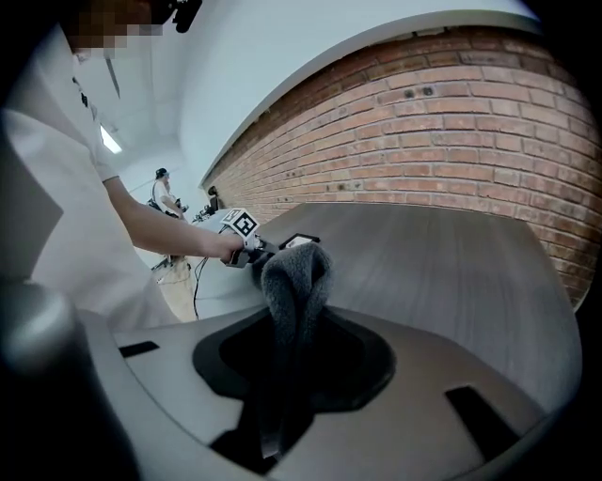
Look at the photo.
For this image, determine the depth of point (388,291).
Relative to the camera, point (388,291) sits at a depth of 24.9 cm.
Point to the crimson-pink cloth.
This photo doesn't show any crimson-pink cloth.
Say whether point (357,180) sits closer to the lens than the grey cloth at (295,278) does.
no
I'm wondering how far point (298,238) is from point (185,193).
The distance separating point (185,193) and point (298,238) is roughly 408.8 cm.
